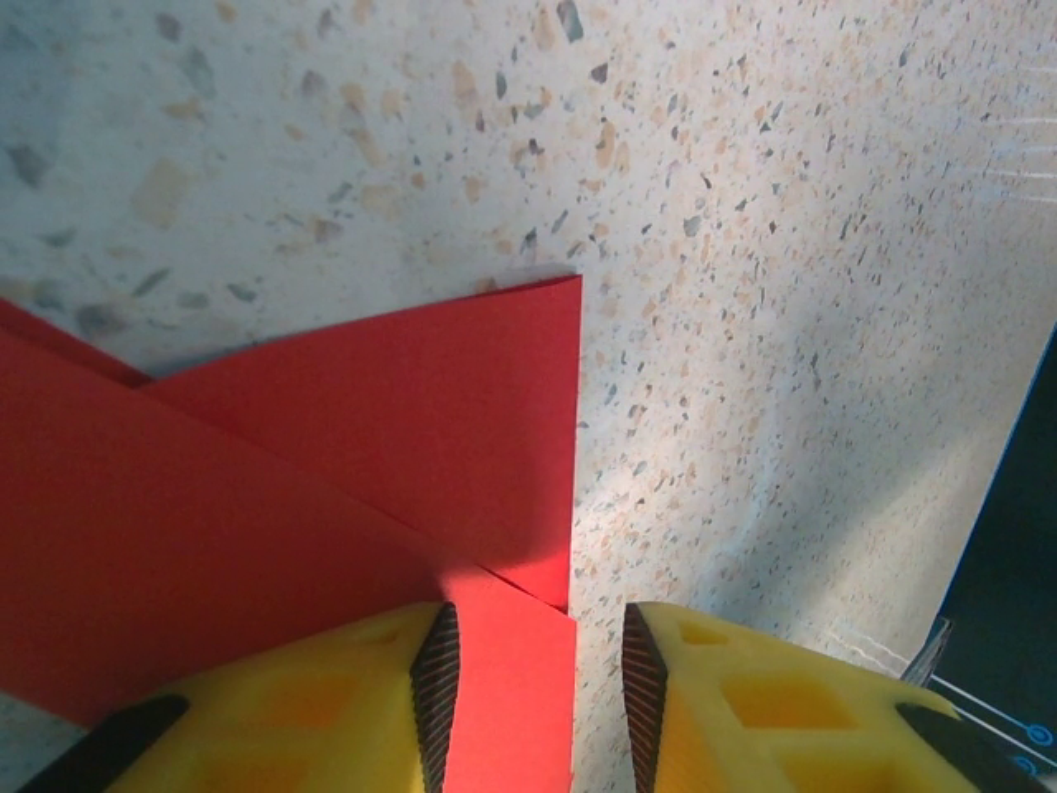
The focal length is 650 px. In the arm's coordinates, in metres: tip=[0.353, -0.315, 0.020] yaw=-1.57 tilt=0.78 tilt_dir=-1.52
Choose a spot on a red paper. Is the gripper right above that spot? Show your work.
Red paper: at (435, 412)
Going straight down, the gripper lands at: (498, 602)
Offset right in the image ≈ -0.009 m
Offset up in the image ≈ 0.035 m
Image right, in the arm's axes = (cos(yaw), sin(yaw)) = (cos(-1.57), sin(-1.57)) = (0.001, -1.000)
Image up, in the arm's axes = (-sin(yaw), cos(yaw)) = (1.000, 0.001)
Move = offset right * image right + offset up * image up = -0.009 * (0.001, -1.000) + 0.035 * (1.000, 0.001) = (0.035, 0.009) m
New position = tip + move = (0.353, -0.315) + (0.035, 0.009) = (0.388, -0.306) m
Length of the move = sqrt(0.035^2 + 0.009^2) = 0.036 m
Lined up (within 0.02 m)? 0.036 >= 0.02, so no
